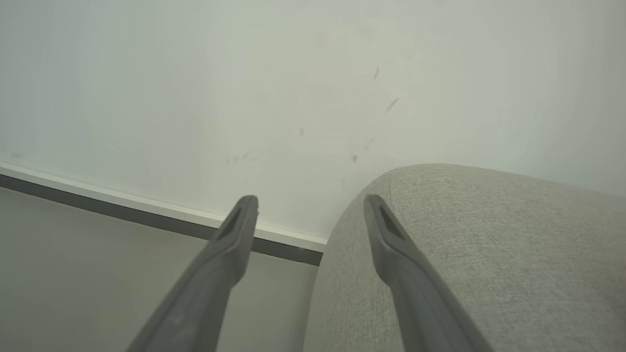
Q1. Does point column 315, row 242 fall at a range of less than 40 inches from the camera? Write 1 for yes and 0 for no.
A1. 1

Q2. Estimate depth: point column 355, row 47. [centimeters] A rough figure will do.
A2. Roughly 34 centimeters.

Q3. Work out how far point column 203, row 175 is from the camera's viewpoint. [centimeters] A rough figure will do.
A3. Roughly 47 centimeters.

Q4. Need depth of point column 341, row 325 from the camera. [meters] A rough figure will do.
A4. Roughly 0.15 meters.

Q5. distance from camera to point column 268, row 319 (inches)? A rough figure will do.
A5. Roughly 16 inches.

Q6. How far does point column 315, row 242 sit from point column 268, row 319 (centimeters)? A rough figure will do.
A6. Roughly 15 centimeters.

